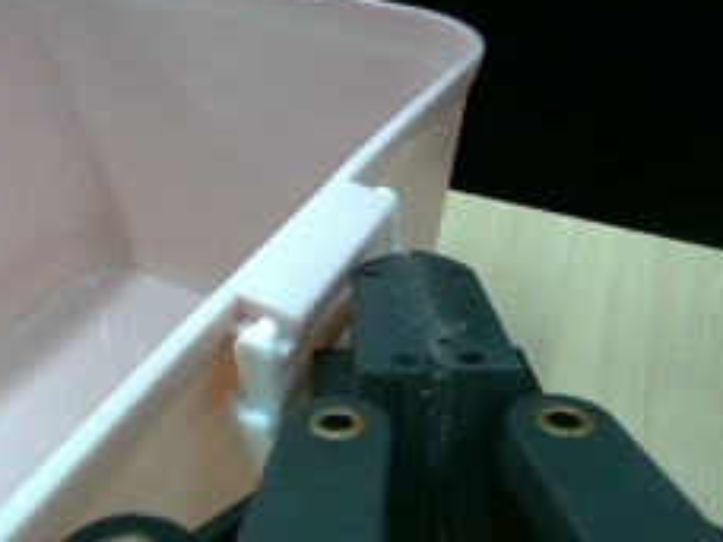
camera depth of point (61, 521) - 6.1 centimeters.
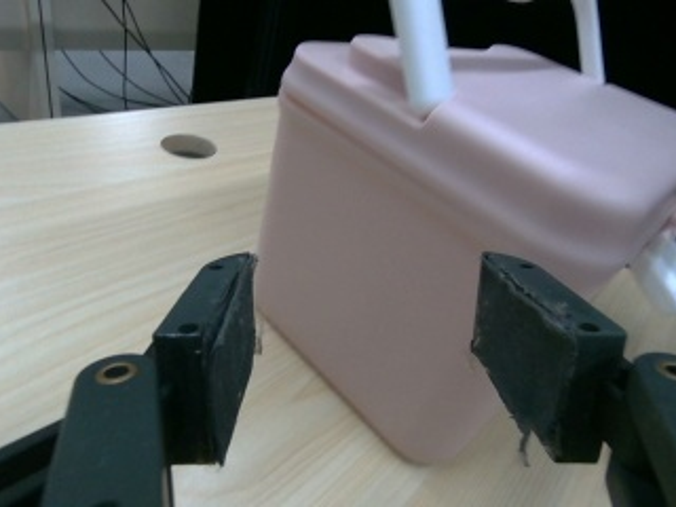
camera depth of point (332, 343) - 22.6 centimeters.
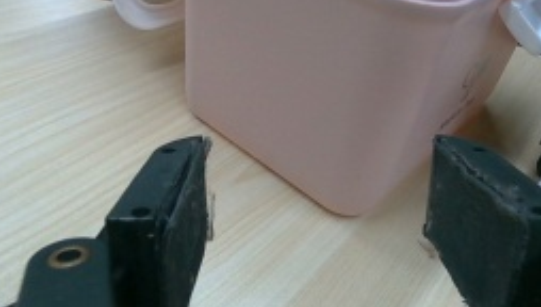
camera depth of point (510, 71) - 42.7 centimeters.
